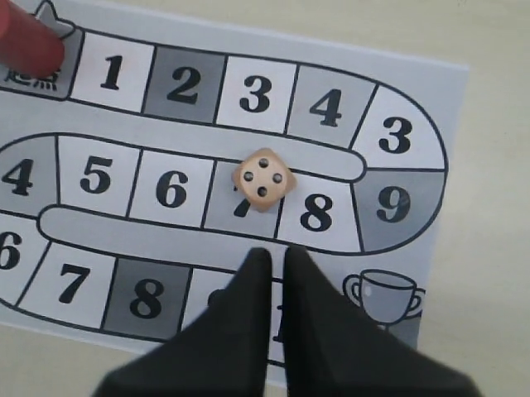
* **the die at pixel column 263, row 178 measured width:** 3 centimetres
